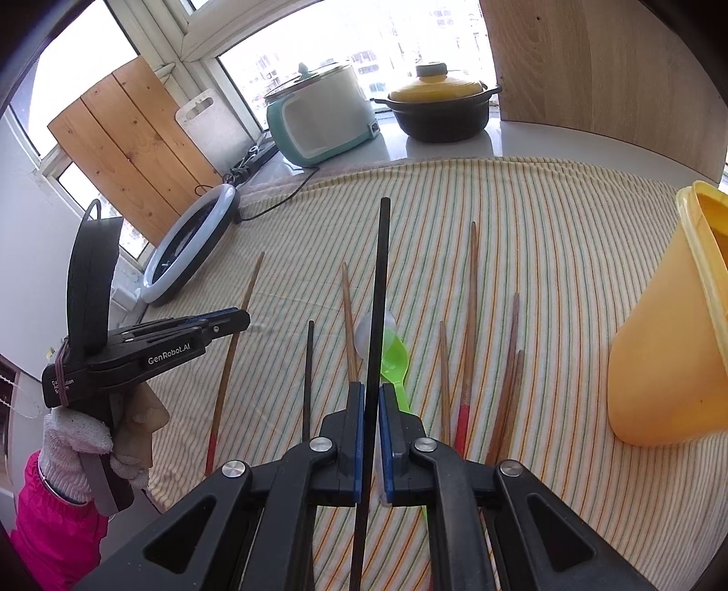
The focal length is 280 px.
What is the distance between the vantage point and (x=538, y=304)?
19.0cm

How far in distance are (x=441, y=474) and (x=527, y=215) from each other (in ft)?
0.866

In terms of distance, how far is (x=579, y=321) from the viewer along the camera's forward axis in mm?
171

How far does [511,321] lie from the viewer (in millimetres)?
192

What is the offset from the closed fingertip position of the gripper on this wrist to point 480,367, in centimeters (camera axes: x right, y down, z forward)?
(8.0, 0.0, 5.5)

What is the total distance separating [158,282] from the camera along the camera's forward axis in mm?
327

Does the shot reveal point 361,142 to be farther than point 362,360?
Yes

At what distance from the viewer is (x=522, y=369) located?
6.73 inches

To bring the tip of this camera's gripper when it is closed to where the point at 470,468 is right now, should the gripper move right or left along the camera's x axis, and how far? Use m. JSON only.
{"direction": "right", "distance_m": 0.029}

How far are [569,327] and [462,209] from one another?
16.0cm

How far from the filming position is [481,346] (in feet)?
0.628

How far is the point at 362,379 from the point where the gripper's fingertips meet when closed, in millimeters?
81

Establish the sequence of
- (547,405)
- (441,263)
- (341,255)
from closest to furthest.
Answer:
(547,405) → (441,263) → (341,255)

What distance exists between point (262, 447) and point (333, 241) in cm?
21.9

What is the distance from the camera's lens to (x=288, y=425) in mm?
208

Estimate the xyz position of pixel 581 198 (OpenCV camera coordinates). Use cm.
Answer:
(23.8, -12.9, 22.1)

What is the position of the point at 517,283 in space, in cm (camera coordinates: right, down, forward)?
(12.3, -2.6, 20.4)

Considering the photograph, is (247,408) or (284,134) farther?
(284,134)

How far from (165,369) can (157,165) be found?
1.785 feet

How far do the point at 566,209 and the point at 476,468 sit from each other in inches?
11.03

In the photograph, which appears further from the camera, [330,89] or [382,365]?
[330,89]

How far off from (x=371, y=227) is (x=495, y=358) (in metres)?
0.184

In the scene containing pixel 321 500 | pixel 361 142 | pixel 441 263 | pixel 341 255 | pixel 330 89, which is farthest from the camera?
pixel 361 142

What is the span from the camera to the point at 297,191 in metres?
0.369

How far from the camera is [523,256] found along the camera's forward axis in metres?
0.214

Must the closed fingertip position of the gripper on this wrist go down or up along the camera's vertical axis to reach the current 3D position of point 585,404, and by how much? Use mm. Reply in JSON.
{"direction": "down", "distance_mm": 25}

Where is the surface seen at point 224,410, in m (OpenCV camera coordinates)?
(-0.136, 0.091, 0.233)
